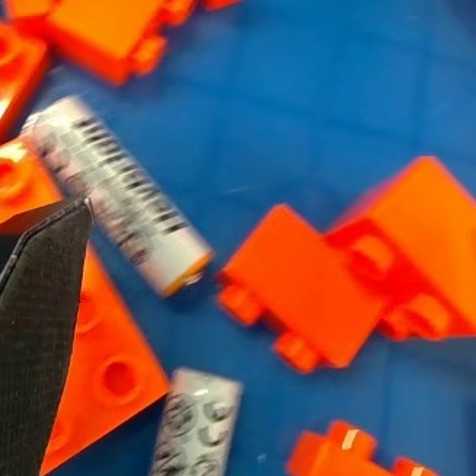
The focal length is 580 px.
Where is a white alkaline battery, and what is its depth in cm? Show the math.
Location: (83, 153)
Opposite edges: (44, 110), (191, 280)
Apparent size = √((191 - 44)² + (280 - 110)²) = 225 px
Actual size ≈ 5.1 cm
Depth = focal length × actual size / apparent size = 580 × 5.1 / 225 = 13.1 cm
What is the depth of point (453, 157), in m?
0.156
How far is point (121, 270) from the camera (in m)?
0.132
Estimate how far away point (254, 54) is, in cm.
15.5
